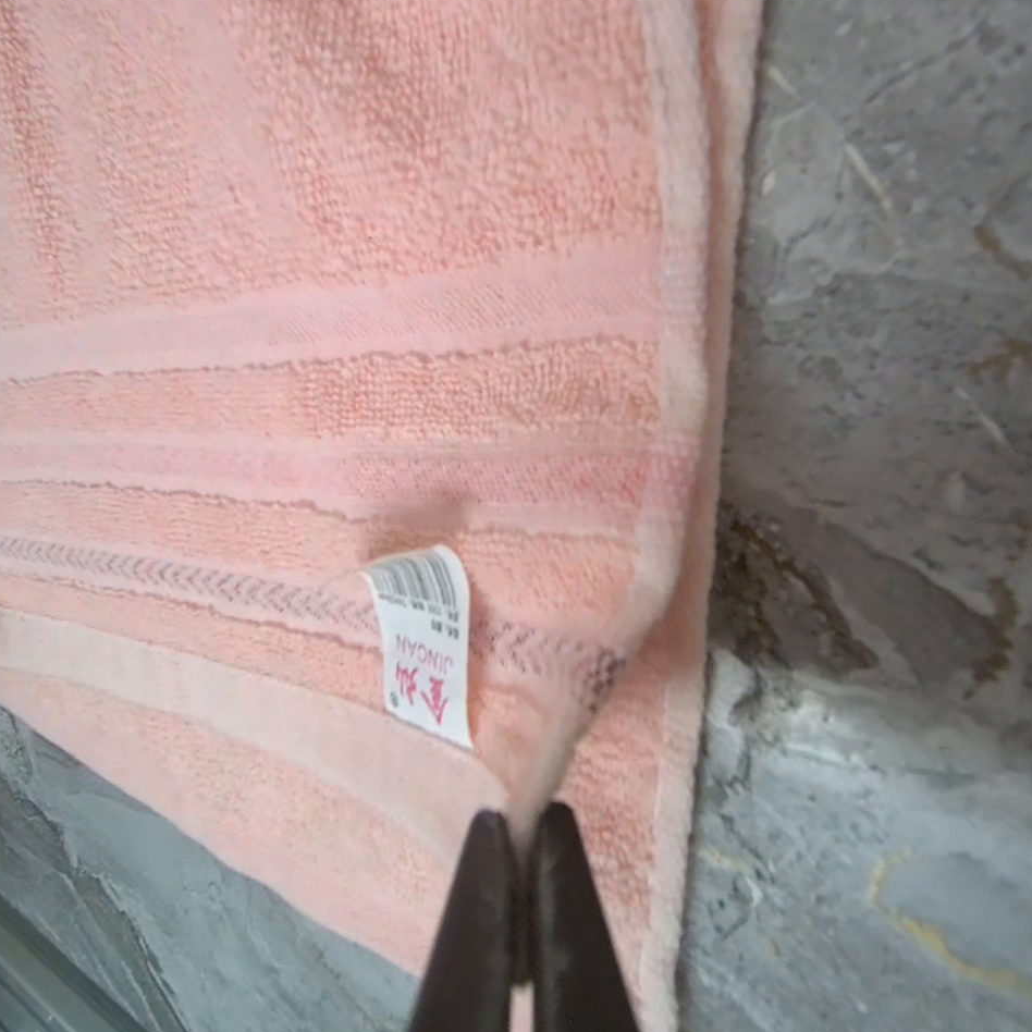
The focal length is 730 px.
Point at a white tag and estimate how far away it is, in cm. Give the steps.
Location: (427, 648)
Edge pixels: (411, 550), (443, 738)
Span in pixels = √((443 - 411)² + (738 - 550)²) = 191 px
Real span ≈ 3.7 cm
Distance = focal length · real span / span in pixels = 730 · 3.7 / 191 = 14.1 cm
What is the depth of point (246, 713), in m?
0.177
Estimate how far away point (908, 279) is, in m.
0.096
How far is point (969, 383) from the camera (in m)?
0.094
